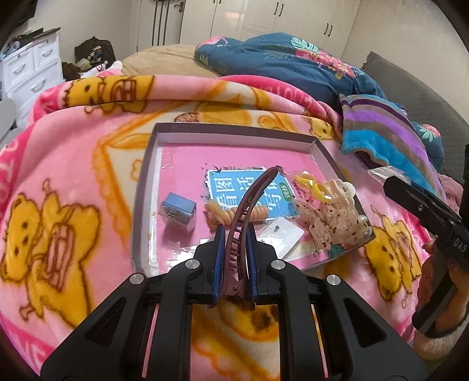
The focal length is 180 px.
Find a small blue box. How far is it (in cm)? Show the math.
Pixel: (179, 210)
Edges: (174, 222), (186, 198)
Apparent size = sqrt((186 - 174)^2 + (222 - 198)^2) = 27 px
Physical size: about 2.6 cm
Distance from the camera = focal length * physical size / apparent size = 180 * 2.6 / 27 = 17.3 cm
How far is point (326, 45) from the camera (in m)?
1.836
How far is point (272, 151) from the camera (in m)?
0.324
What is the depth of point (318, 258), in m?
0.205
